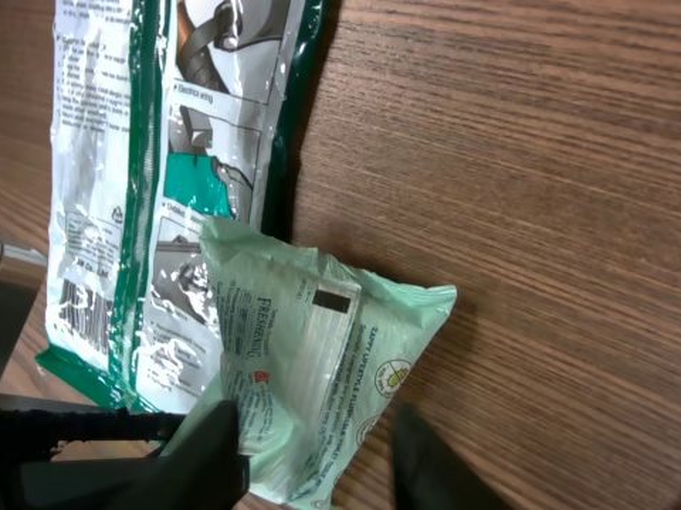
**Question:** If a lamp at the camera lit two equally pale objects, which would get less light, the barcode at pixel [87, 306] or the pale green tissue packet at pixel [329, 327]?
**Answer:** the barcode

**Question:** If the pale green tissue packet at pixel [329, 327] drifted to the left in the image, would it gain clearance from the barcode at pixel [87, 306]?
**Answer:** no

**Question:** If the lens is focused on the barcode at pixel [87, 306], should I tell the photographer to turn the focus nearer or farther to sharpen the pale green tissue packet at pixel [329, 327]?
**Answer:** nearer

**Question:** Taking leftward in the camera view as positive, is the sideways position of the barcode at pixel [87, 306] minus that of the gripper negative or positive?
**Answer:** positive

